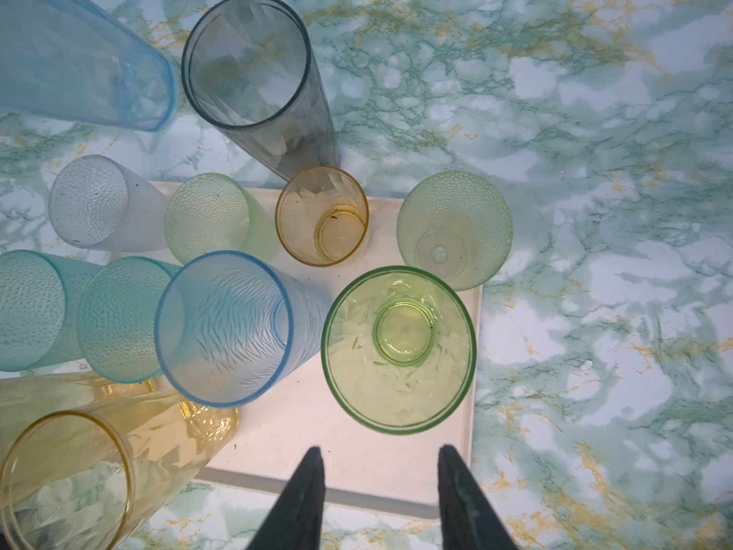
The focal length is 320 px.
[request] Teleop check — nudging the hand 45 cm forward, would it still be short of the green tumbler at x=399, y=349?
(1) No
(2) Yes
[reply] (1) No
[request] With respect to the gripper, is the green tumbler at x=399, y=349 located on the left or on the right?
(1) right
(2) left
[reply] (1) right
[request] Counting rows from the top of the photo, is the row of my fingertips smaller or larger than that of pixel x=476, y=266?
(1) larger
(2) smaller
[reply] (1) larger
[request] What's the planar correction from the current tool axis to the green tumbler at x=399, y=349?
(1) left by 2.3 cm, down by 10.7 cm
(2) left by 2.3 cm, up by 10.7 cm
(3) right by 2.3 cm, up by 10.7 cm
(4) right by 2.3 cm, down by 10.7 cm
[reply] (4) right by 2.3 cm, down by 10.7 cm
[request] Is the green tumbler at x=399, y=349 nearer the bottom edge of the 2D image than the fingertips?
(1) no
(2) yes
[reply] (1) no
